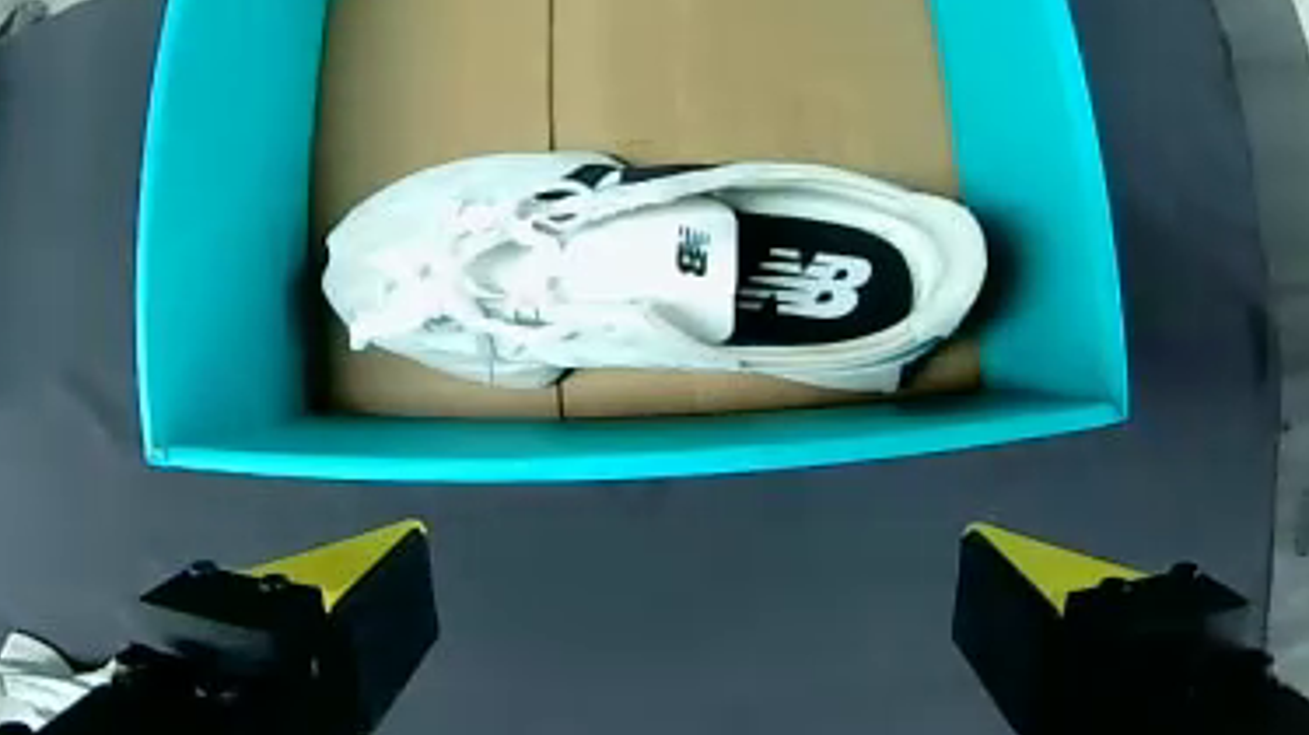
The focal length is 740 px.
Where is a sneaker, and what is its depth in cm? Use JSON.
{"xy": [491, 267], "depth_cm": 28.2}
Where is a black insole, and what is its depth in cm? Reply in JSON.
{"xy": [820, 281], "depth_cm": 31.3}
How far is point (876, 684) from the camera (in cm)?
33.9
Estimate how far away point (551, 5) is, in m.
0.382
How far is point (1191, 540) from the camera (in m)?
0.342
